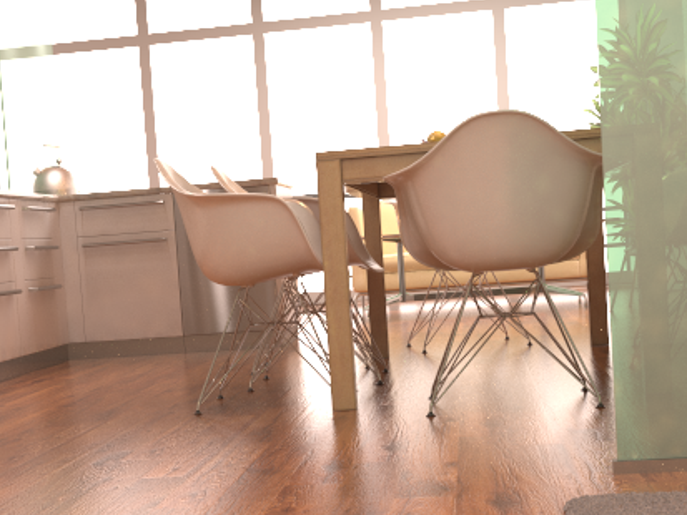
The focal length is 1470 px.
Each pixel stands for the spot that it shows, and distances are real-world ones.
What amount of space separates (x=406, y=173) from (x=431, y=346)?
2.87m

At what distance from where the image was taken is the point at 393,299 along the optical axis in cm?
1011

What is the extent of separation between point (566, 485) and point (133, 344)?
514 centimetres

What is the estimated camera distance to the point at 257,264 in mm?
4793

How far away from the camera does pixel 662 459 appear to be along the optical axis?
3.12 meters

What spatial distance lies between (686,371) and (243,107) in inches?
398

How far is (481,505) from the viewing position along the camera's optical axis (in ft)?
9.33

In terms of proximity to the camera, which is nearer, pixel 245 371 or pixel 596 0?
pixel 596 0

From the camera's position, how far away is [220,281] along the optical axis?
16.0 ft

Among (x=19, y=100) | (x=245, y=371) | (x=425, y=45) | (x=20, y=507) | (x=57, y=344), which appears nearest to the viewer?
(x=20, y=507)

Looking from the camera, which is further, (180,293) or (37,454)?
(180,293)

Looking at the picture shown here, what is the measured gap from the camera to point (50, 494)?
10.8 feet

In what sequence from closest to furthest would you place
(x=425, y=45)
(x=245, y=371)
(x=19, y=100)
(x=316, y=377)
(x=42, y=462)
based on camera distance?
(x=42, y=462)
(x=316, y=377)
(x=245, y=371)
(x=19, y=100)
(x=425, y=45)

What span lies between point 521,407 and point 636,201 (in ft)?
4.62

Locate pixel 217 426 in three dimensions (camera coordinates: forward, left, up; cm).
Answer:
(442, 38, -51)

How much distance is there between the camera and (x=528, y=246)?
14.2 ft

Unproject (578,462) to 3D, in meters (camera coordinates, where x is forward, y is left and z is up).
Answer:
(3.31, -0.52, -0.46)

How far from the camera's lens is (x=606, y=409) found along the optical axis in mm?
4246

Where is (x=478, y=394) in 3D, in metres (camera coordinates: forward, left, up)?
(4.85, -0.44, -0.45)

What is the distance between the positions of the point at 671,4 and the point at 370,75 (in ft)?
32.3

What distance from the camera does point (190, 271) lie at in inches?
309

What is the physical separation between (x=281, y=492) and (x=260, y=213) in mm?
1728
